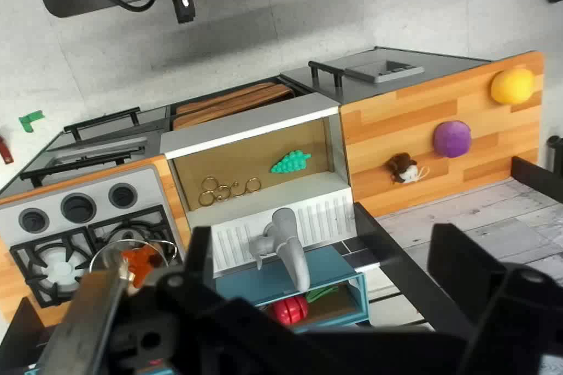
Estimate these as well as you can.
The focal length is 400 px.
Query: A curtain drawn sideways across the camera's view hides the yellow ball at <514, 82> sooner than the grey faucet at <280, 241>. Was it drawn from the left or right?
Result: right
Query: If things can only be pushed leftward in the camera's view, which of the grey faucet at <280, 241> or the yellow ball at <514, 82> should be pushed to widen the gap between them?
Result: the grey faucet
